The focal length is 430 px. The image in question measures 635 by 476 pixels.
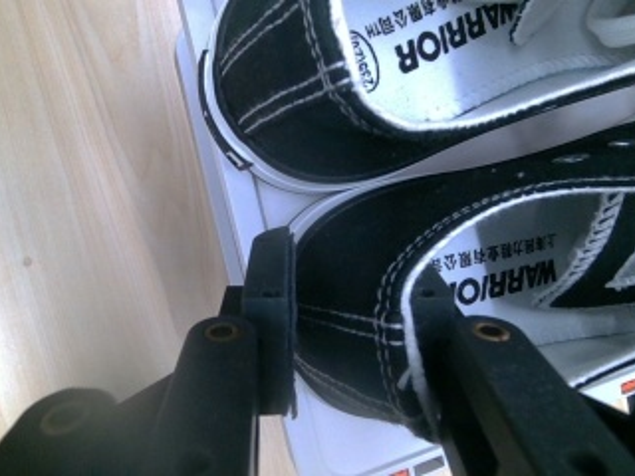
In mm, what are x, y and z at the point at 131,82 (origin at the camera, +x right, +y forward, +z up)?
(-126, 285, 106)

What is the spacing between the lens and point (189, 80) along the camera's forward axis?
0.287 metres

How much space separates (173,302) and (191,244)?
43 millimetres

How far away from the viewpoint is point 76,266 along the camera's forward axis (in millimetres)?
282

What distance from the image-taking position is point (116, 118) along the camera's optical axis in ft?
0.929

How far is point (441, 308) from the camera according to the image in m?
0.082

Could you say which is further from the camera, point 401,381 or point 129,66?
point 129,66

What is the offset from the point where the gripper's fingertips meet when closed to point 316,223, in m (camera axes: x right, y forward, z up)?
(-0.002, 0.020, 0.013)

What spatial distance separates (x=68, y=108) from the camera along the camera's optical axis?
275 mm

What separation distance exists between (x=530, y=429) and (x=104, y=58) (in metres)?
0.316

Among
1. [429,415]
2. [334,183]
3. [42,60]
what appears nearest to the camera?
[429,415]

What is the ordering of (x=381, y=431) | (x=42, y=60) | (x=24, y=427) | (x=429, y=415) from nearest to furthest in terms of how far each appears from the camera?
(x=24, y=427)
(x=429, y=415)
(x=381, y=431)
(x=42, y=60)

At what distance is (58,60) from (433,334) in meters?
0.302

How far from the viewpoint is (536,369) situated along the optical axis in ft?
0.216

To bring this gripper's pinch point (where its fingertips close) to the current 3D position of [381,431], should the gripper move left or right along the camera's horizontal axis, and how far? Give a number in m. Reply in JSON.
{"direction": "right", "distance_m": 0.021}

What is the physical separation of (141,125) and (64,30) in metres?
0.077

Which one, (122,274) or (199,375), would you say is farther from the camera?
(122,274)

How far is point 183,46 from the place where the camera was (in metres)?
0.284

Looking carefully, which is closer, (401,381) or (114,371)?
(401,381)

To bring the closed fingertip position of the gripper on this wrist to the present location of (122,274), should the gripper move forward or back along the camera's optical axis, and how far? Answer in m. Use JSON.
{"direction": "forward", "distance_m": 0.178}

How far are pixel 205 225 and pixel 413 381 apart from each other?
0.247 m

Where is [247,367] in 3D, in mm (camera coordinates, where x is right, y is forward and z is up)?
(-11, 64, -20)

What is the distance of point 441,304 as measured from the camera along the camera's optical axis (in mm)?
82

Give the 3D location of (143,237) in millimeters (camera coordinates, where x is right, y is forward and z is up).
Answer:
(-121, 293, 1)

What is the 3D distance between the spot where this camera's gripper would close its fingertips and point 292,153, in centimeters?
3.6

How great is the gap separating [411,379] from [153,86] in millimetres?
279

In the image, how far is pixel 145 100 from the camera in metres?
0.288
